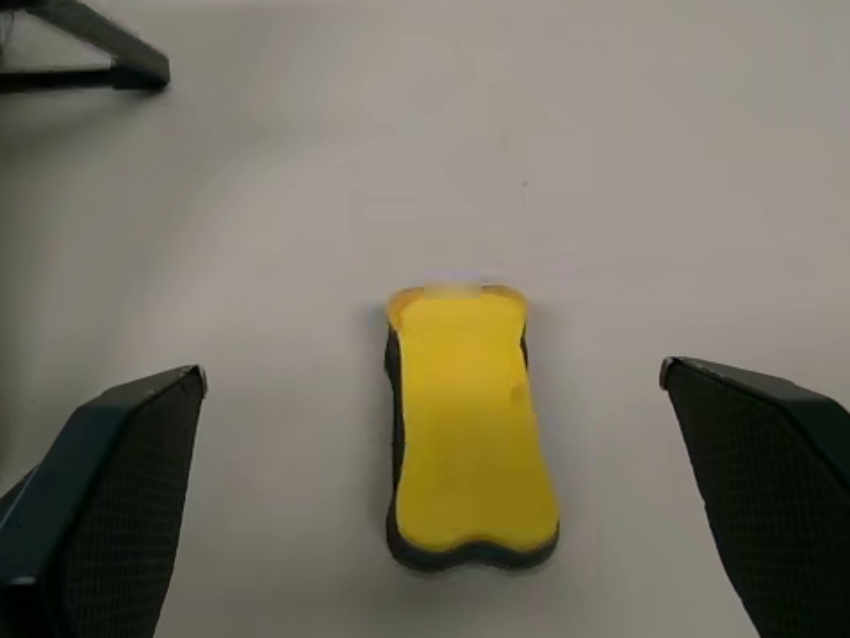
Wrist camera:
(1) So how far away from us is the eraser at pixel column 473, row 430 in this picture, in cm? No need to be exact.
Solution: ~16 cm.
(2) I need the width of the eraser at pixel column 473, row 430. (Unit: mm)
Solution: ~34 mm.
